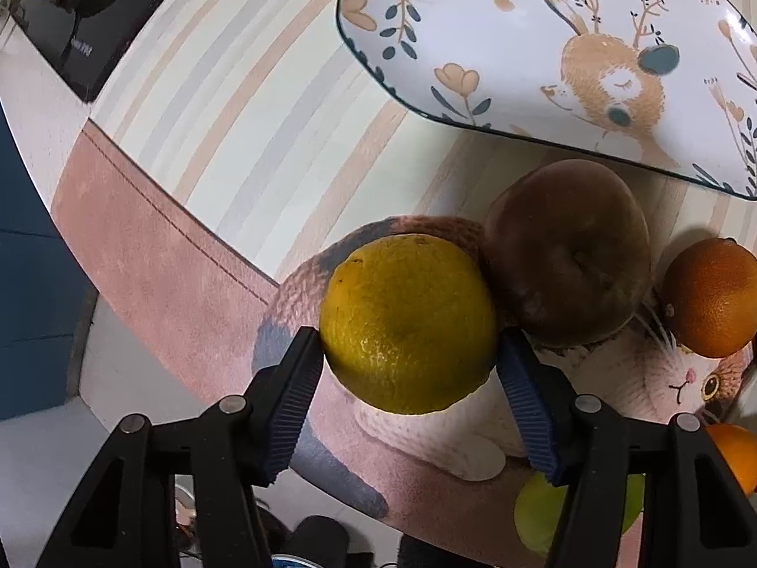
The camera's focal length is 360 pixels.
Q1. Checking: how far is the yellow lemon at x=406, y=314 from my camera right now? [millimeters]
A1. 98

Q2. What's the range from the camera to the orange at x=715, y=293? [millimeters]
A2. 104

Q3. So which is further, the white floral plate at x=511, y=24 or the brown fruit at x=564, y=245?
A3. white floral plate

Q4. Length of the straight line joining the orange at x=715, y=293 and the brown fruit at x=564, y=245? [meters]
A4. 0.079

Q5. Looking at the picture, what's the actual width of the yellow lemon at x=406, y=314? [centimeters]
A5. 5.3

